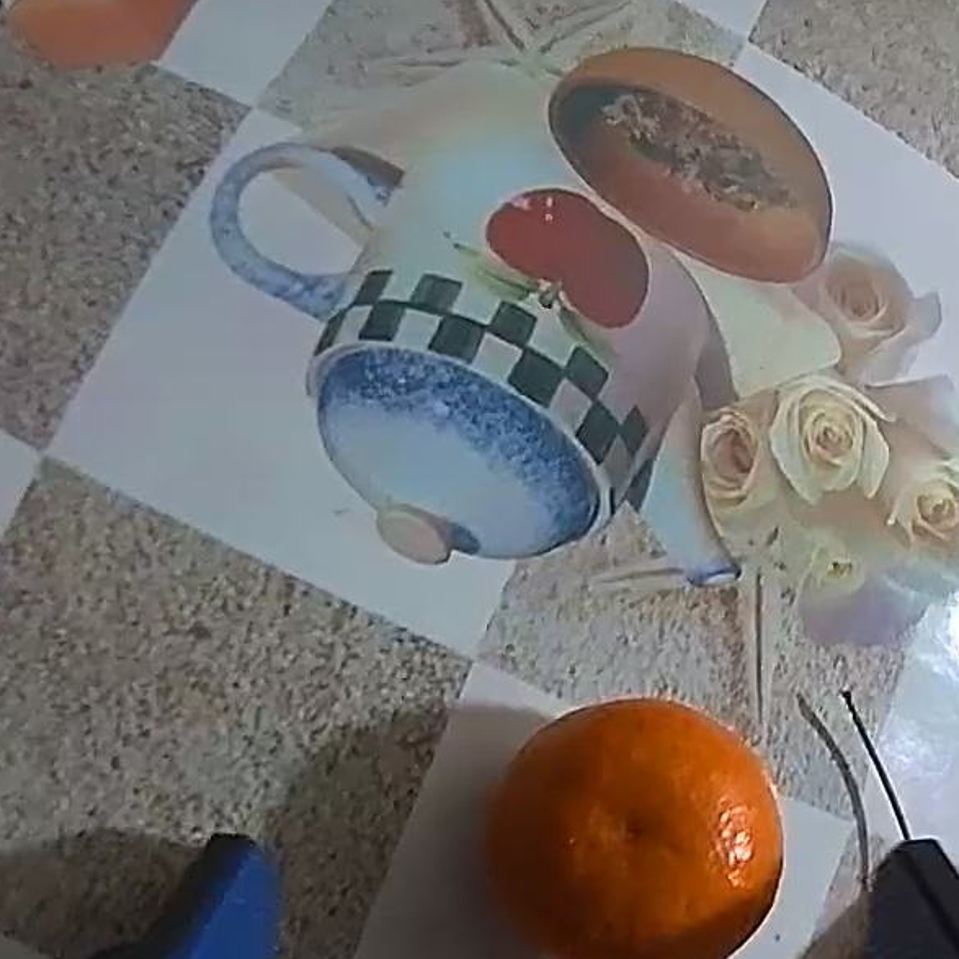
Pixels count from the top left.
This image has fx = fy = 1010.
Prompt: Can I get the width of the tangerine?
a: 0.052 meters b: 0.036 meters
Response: b

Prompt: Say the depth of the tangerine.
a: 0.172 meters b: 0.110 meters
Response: b

